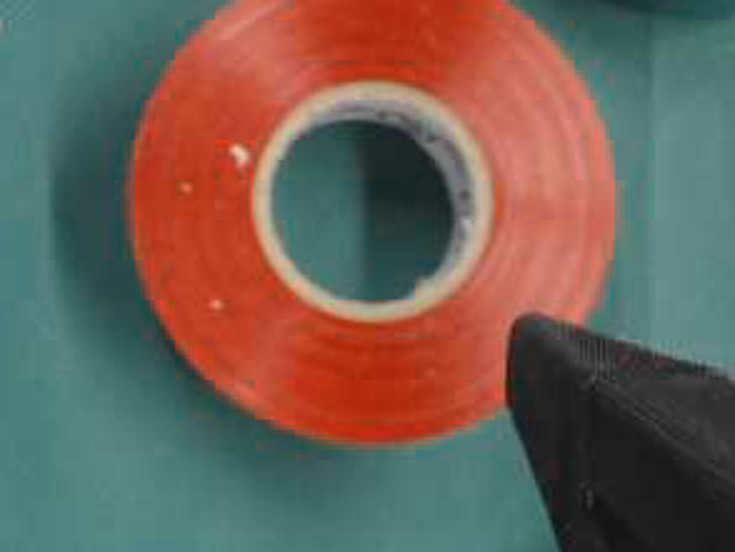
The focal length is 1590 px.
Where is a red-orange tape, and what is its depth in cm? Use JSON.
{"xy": [396, 43], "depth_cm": 24.4}
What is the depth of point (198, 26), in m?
0.261
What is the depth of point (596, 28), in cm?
26.3
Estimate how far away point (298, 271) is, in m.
0.243
